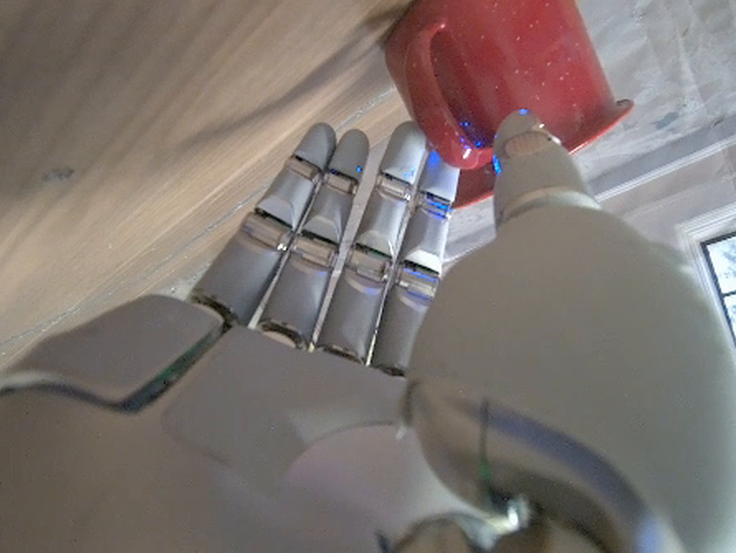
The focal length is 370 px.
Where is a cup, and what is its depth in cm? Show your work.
Pixel: (492, 55)
Opposite edges: (411, 110), (582, 23)
Span in the image = √((582 - 411)² + (110 - 23)²) = 192 px
True span ≈ 7.2 cm
Depth = focal length × true span / span in the image = 370 × 7.2 / 192 = 13.9 cm
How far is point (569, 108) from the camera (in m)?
0.143
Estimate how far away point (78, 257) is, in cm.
20.5
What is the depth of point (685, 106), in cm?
40.7
